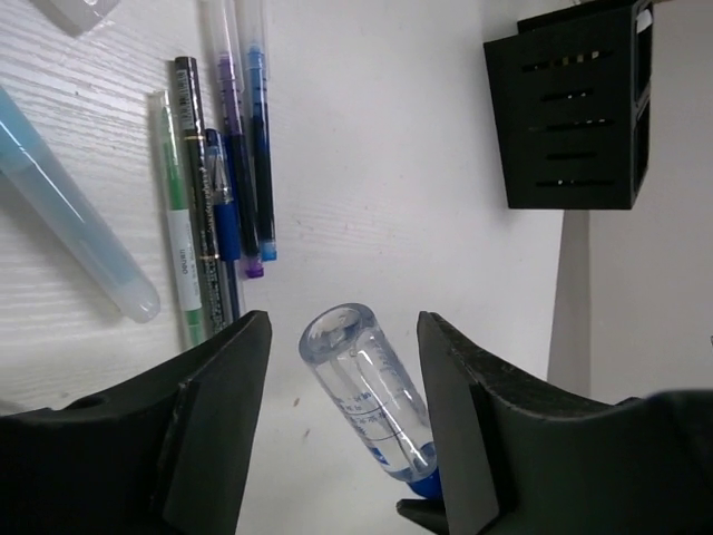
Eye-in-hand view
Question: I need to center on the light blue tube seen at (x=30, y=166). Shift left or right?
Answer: left

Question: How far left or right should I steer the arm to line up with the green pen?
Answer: left 7.9 cm

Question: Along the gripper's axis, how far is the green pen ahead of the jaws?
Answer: ~7.4 cm

